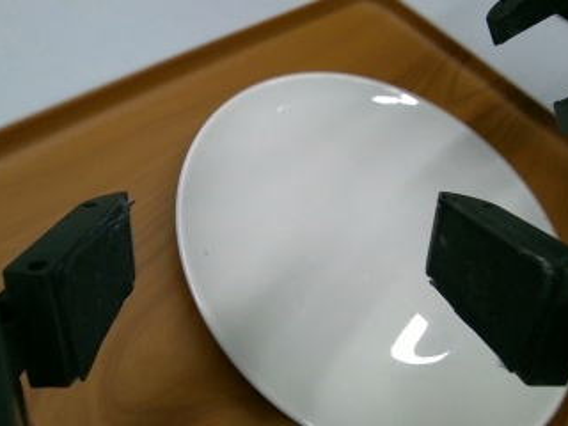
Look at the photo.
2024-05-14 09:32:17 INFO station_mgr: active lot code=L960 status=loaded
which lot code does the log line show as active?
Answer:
The active lot code is L960.
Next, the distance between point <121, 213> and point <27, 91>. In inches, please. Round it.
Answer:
6
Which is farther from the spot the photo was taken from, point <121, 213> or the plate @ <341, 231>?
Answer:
plate @ <341, 231>
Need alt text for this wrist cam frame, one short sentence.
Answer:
A glossy white plate sits on a brown wooden-looking tray, with black gripper fingers at the edges.
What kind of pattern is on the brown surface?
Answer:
wood grain
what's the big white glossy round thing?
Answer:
a plate
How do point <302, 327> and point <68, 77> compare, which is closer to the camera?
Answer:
point <302, 327>
